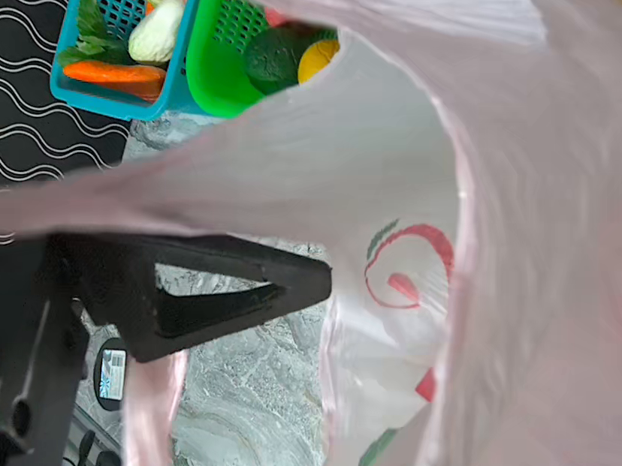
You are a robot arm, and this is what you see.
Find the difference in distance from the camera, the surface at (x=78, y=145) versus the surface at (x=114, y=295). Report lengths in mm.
597 millimetres.
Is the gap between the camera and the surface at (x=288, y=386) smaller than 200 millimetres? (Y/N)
N.
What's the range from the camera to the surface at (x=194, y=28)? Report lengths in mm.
488 millimetres.
